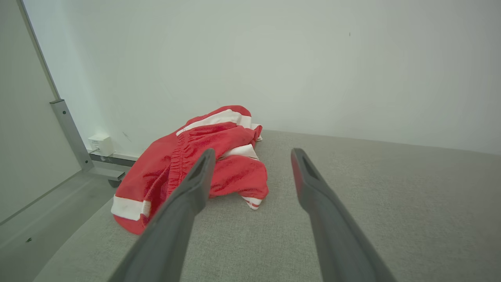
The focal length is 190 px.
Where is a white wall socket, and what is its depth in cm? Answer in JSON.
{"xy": [101, 144], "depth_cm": 84.2}
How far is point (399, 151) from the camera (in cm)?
40.6
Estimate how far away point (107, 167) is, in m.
0.88
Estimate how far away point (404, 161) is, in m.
0.37
